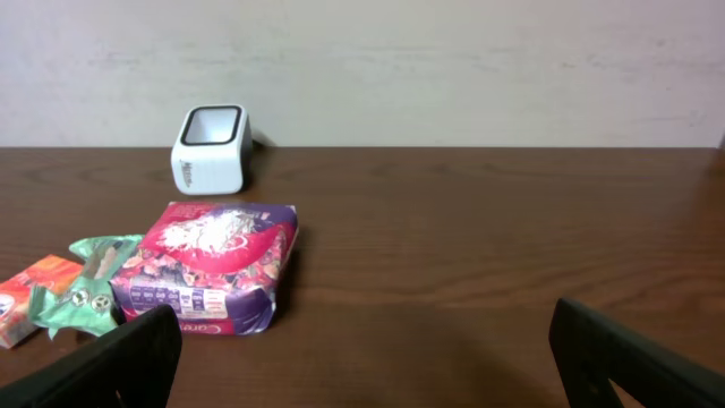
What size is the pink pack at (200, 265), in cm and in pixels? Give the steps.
True size ≈ 12.1 cm
Edges: (126, 260), (280, 272)
Size in pixels = √((280 - 126)² + (272 - 260)²) = 154 px
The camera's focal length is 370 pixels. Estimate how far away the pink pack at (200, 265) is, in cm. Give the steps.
Distance from the camera = focal length · true size / size in pixels = 370 · 12.1 / 154 = 29.1 cm
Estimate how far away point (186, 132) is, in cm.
48.2
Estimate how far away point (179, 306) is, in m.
0.265
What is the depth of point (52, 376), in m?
0.063
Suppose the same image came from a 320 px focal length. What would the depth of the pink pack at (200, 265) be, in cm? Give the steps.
Distance from the camera = focal length · true size / size in pixels = 320 · 12.1 / 154 = 25.1 cm
